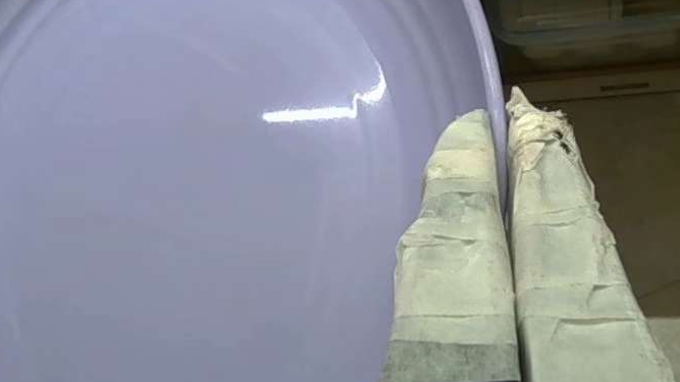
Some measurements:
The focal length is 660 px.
Operator: point (111,202) or point (476,180) nearer to camera
Robot: Point (476,180)
Operator: point (263,339) or point (9,288) nearer to camera
Robot: Point (263,339)
Operator: point (172,93) or point (358,52) nearer to camera
Robot: Point (358,52)
Operator: What's the depth to point (45,321)? Roughly is fine.
Robot: Approx. 19 centimetres
Operator: Say how far the lavender dish at (128,180) is from point (9,288). Roughly is fine.
Robot: Approx. 4 centimetres
Operator: In three-dimensional space, how far apart are point (45,321) and point (358,52)? Roughly is fine.
Robot: Approx. 11 centimetres
Operator: Tell me the distance from the viewpoint to the lavender dish at (128,180). Roughly is fine.
Robot: Approx. 19 centimetres
